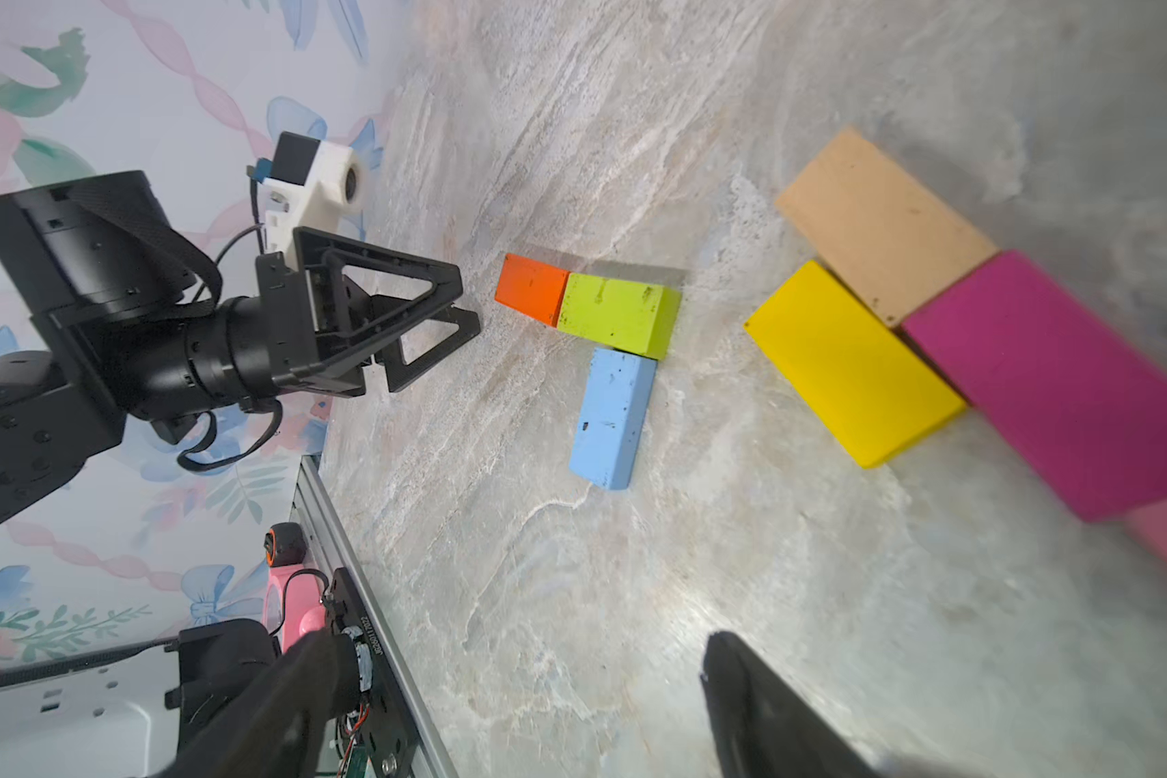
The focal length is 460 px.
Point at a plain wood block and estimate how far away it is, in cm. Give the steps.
Position in the image: (883, 224)
Edge pixels: (811, 160), (947, 290)
Apparent size = sqrt((947 - 811)^2 + (290 - 160)^2) = 188 px
Actual size ≈ 5.9 cm
Depth = focal length * actual size / apparent size = 460 * 5.9 / 188 = 14.4 cm
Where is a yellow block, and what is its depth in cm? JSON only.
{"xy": [850, 361], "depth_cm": 14.7}
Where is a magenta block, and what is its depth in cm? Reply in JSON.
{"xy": [1062, 391], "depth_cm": 11.3}
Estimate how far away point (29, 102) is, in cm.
39.7
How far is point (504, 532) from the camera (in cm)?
29.4
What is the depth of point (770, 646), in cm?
17.1
